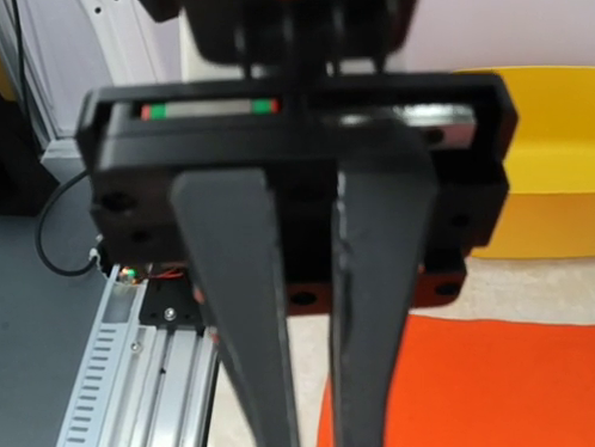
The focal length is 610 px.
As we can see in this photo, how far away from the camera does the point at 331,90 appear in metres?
0.133

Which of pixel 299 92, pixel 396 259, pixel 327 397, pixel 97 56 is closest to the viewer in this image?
pixel 396 259

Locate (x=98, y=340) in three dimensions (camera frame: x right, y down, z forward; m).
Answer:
(-0.201, 0.118, 0.598)

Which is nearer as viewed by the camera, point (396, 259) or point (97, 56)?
point (396, 259)

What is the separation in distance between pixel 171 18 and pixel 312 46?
0.523ft

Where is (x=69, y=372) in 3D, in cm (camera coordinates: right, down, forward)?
(-22.4, 14.7, 57.5)

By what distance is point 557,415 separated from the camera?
0.507 meters

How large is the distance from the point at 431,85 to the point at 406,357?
0.463m

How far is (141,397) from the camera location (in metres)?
0.549

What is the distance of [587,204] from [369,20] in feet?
1.779

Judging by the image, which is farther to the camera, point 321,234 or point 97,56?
point 97,56

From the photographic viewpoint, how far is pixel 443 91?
0.134m

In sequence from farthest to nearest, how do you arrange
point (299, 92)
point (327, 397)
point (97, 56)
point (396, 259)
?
point (97, 56), point (327, 397), point (299, 92), point (396, 259)

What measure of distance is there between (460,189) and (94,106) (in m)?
0.087

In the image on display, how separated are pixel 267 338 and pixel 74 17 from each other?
0.716 m

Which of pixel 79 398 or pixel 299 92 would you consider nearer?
pixel 299 92

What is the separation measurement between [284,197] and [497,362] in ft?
1.581

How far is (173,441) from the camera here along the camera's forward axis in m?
0.518

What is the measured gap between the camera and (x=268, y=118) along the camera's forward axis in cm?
12.8

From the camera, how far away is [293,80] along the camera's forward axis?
0.136 m

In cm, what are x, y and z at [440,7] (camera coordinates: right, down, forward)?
(16.6, -25.0, 67.3)

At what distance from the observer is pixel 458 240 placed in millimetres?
158

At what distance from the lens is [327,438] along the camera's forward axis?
0.513 m
